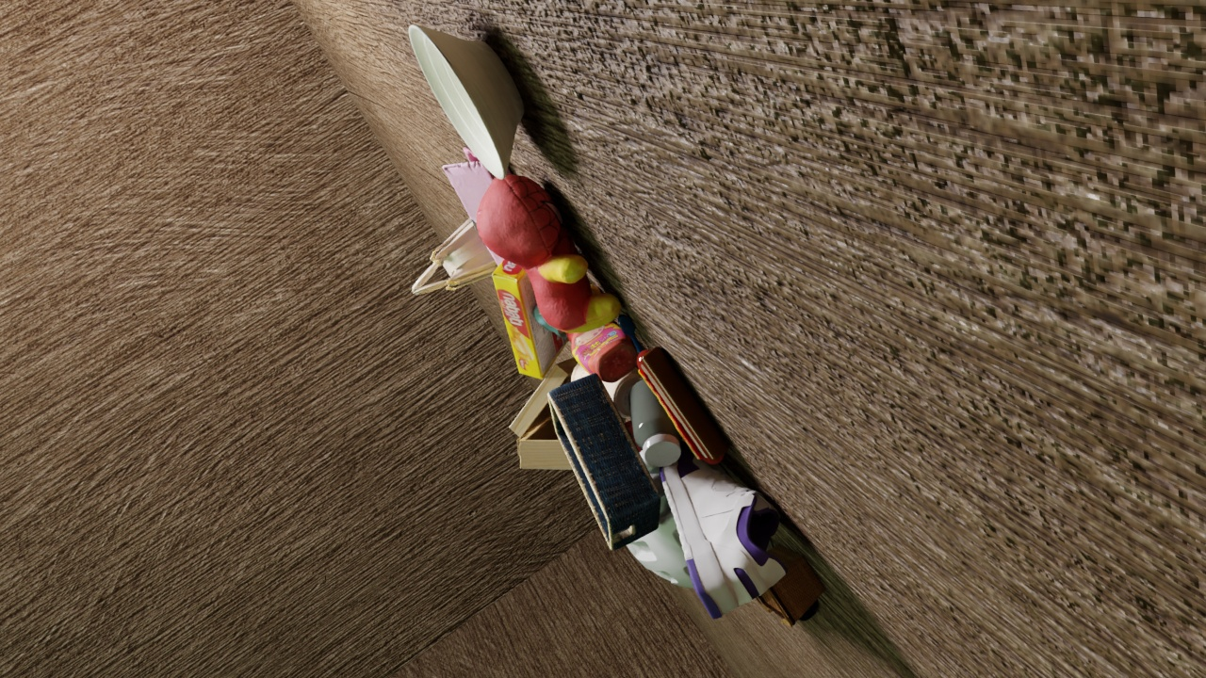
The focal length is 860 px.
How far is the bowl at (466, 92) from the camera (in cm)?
90.0
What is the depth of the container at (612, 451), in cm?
109.1
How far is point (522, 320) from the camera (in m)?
1.201
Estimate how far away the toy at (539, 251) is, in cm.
104.8
